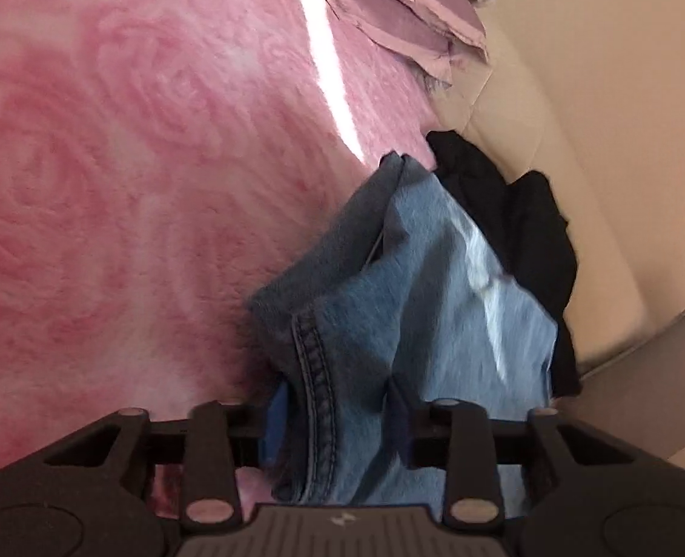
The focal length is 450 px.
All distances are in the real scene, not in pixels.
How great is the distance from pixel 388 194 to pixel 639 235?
3.235 feet

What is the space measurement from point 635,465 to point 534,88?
108.1cm

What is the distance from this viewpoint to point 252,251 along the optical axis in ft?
0.754

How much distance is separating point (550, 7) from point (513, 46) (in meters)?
0.222

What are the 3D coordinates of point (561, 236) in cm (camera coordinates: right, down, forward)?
(39.8, -7.5, 74.5)

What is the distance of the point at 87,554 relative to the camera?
0.150 feet

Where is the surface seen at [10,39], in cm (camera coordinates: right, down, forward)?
(-13.9, -9.9, 12.8)

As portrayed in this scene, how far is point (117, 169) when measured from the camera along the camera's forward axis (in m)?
0.163

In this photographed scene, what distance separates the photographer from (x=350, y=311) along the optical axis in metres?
0.172

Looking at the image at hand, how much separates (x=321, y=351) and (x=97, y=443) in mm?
91

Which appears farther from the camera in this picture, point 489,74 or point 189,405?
point 489,74

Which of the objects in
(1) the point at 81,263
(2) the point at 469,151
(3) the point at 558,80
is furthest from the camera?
(3) the point at 558,80

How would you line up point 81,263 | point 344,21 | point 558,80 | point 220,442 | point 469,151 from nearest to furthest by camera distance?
point 220,442 → point 81,263 → point 344,21 → point 469,151 → point 558,80

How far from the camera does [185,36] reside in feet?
0.828

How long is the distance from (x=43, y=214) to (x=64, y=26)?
109mm

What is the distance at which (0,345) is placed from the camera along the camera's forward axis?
96 millimetres

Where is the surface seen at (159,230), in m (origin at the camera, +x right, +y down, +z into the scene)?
(-0.074, -0.019, 0.171)

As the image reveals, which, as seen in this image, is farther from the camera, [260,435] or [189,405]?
[189,405]

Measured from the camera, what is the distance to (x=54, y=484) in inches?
2.31

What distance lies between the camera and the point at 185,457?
0.250 ft

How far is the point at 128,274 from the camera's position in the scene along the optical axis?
148 millimetres

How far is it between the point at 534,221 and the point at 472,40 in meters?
0.444

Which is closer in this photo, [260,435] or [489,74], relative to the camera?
[260,435]
